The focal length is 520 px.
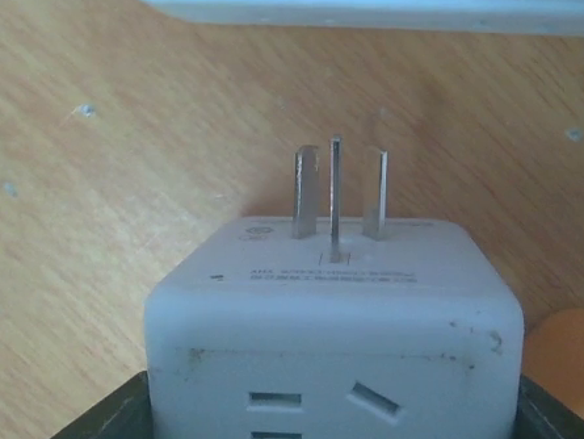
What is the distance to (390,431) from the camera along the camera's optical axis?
7.3 cm

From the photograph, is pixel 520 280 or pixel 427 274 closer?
pixel 427 274

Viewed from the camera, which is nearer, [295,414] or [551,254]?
[295,414]

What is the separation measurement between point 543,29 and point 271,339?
8.2 cm

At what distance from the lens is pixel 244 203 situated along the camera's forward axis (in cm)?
12.6

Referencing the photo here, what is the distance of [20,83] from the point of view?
126 mm

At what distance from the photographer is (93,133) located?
0.127 meters

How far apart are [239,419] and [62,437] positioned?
0.077 ft

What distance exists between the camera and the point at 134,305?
13.6 cm

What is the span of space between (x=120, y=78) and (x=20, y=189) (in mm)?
39

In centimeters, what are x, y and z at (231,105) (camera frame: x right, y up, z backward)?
(-1.4, 2.6, -12.1)

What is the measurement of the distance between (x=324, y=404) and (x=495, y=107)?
0.254 feet

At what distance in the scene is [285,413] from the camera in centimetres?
7.4

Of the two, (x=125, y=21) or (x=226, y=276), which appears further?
(x=125, y=21)

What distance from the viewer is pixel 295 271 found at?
82mm

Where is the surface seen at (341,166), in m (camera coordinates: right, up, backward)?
(0.012, 0.012, -0.121)

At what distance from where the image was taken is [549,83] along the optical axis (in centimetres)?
11.1

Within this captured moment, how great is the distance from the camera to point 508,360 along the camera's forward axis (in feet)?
0.229

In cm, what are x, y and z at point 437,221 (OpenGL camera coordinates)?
(3.4, 0.0, -11.7)

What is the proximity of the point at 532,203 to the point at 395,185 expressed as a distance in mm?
32

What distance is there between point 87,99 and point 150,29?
2.3cm
